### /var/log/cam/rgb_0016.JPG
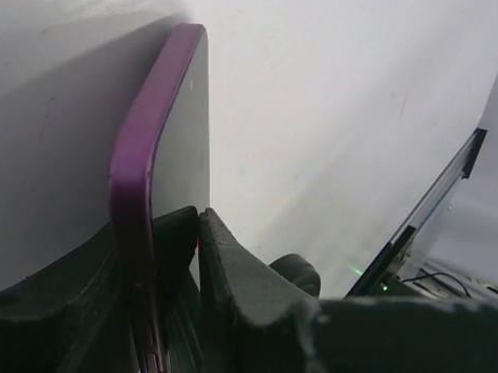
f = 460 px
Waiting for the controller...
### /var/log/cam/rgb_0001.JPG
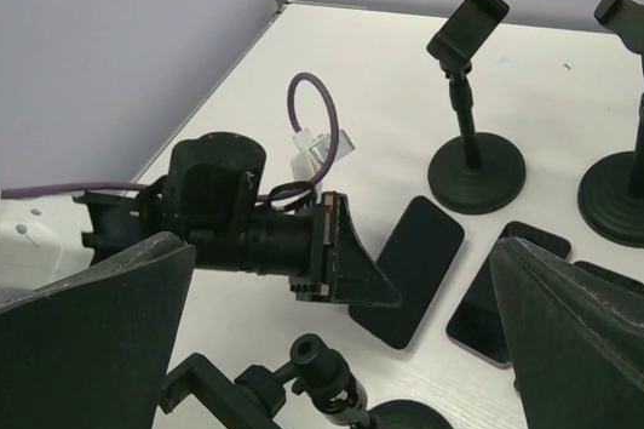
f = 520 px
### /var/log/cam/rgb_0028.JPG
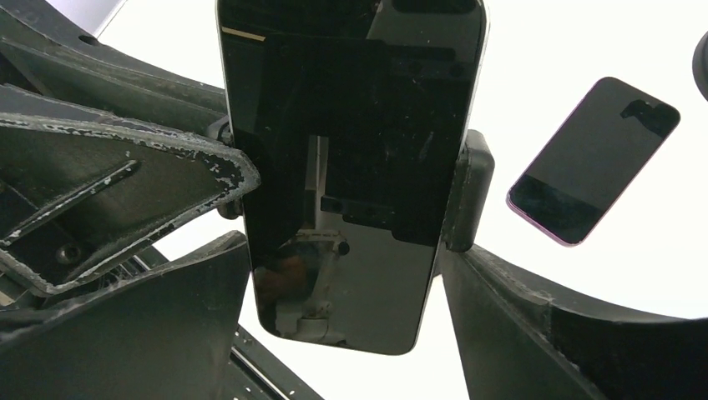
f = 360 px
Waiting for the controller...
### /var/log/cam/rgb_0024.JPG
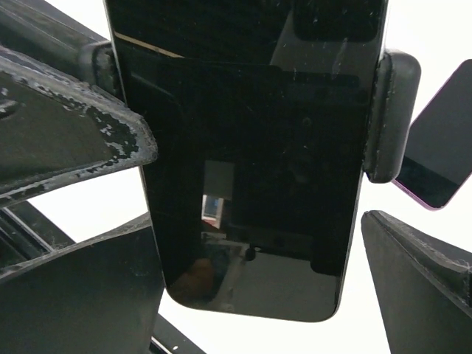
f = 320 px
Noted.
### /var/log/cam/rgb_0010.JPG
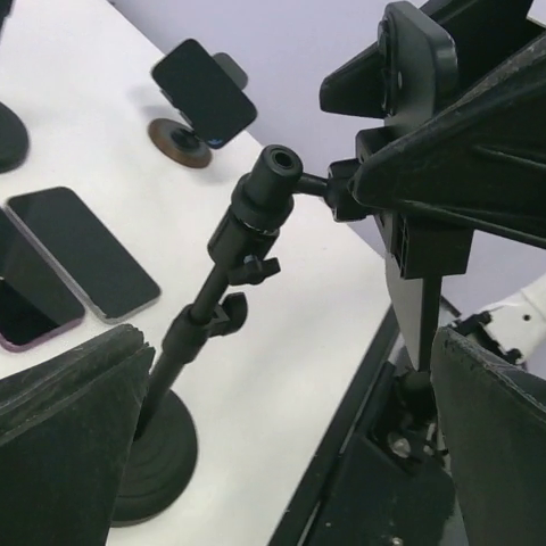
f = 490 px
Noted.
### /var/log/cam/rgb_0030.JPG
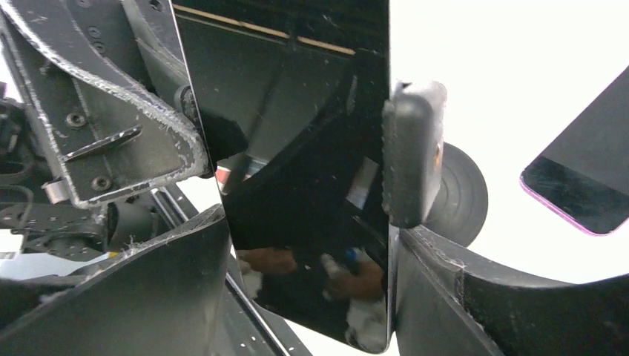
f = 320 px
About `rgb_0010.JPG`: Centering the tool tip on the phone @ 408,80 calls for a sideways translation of 40 mm to the right.
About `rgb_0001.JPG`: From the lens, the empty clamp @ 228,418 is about 248 mm away.
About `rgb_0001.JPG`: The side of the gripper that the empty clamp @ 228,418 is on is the left.
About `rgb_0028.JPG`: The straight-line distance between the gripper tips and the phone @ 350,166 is 49 mm.
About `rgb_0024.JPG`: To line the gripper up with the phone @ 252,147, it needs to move 4 mm to the left.
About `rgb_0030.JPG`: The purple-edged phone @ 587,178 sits 229 mm from the gripper's fingertips.
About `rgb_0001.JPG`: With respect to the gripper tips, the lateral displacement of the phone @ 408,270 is 63 mm to the right.
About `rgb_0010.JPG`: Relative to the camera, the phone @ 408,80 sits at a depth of 168 mm.
